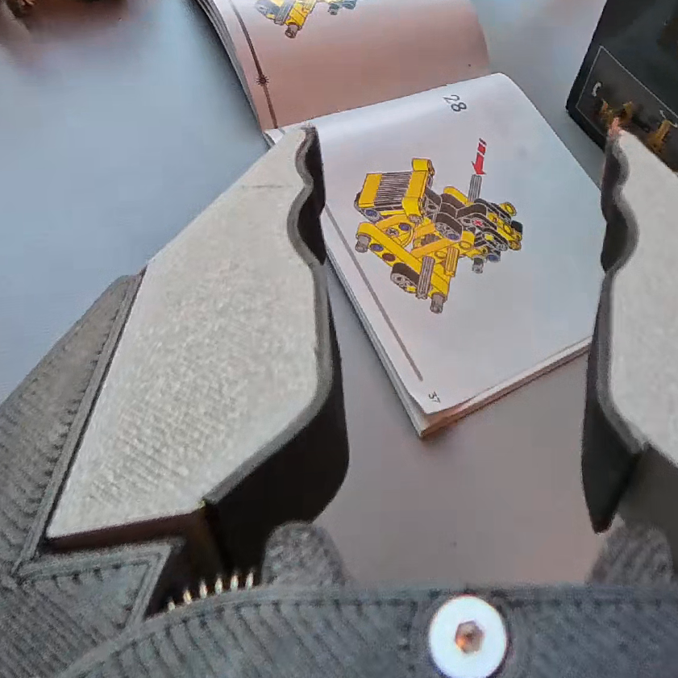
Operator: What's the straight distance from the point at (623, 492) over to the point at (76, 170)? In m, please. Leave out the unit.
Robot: 0.198
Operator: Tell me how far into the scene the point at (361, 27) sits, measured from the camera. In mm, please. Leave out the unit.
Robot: 232
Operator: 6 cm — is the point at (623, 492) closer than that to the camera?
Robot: No.
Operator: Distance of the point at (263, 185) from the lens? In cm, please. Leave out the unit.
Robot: 11.2
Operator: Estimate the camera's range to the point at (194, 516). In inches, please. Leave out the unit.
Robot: 2.8
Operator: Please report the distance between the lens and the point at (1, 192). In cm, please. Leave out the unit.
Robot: 21.4
